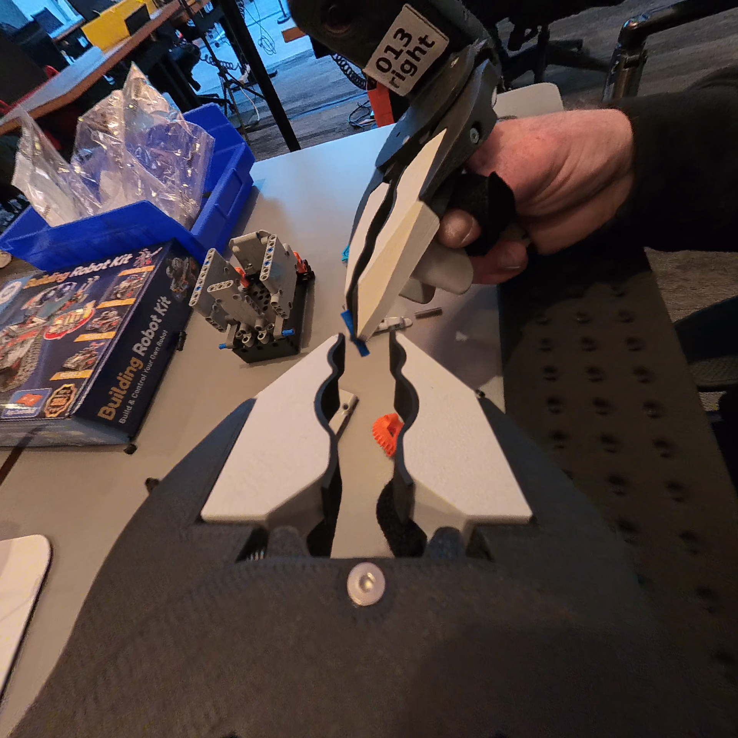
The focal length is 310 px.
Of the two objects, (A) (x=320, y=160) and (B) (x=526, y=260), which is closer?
(B) (x=526, y=260)

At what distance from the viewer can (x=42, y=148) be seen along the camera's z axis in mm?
352

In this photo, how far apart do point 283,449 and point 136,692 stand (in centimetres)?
4.4

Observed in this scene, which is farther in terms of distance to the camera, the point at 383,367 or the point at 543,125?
the point at 383,367

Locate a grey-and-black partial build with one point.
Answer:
(255, 295)

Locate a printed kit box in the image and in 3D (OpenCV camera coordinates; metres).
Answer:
(80,339), at (-0.287, -0.029, 0.307)

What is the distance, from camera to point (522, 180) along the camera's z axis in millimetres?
155

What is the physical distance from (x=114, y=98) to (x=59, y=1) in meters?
7.031

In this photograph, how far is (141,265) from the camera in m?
0.348

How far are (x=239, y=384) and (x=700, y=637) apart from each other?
1.072ft

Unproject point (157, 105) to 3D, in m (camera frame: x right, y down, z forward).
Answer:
(-0.279, -0.348, 0.409)

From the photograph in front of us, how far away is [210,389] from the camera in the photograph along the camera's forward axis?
306 millimetres

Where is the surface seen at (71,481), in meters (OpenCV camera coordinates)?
(-0.290, 0.109, 0.301)

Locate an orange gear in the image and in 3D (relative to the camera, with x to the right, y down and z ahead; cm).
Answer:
(387,433), at (1.3, 4.4, 21.1)

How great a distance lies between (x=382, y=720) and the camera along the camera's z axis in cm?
3.7

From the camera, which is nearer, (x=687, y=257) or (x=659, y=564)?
(x=659, y=564)

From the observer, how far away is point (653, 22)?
28.5 cm

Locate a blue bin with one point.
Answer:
[132,227]

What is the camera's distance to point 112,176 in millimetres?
393

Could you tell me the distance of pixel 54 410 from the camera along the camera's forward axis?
0.265 m

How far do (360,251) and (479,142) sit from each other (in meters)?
0.070

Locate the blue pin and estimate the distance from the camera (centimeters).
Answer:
(361, 349), 15.5 centimeters
